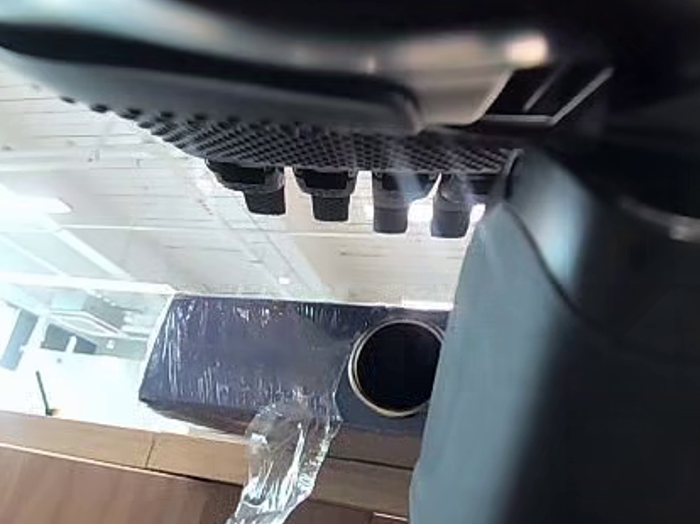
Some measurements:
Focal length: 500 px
1. Checking: how far is the point at (185,100) from the point at (240,36) (cm)?
1.4 cm
2. Between the point at (185,100) and the point at (200,146), which is further from where the shot was taken?
[a] the point at (185,100)
[b] the point at (200,146)
[b]
3. how far away is the point at (607,80) from the camera in this shot
[a] 9.9 cm
[b] 2.1 cm
[c] 4.6 cm
[d] 21.4 cm
[c]
4. Work out how far the point at (240,36) is from the camera's viewpoint.
[a] 4.6 cm
[b] 3.0 cm
[a]
